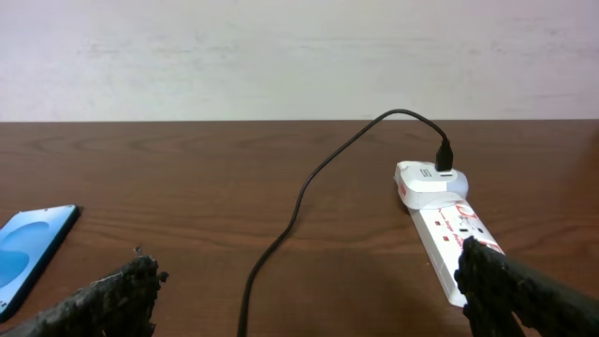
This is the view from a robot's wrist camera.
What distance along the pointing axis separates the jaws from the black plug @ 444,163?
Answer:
23.3 cm
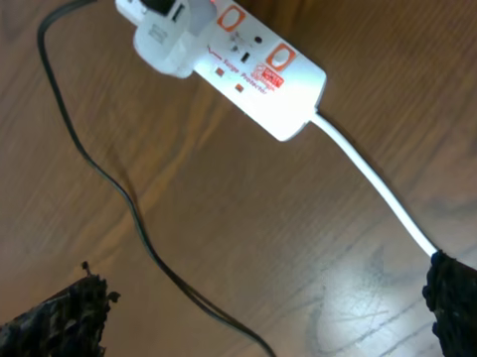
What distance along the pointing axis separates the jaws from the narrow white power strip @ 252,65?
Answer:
20.4 cm
